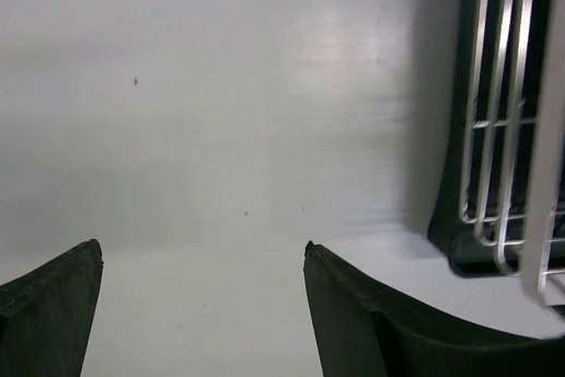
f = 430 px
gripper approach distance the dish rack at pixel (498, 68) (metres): 0.143
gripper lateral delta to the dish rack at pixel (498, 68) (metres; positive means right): 0.175
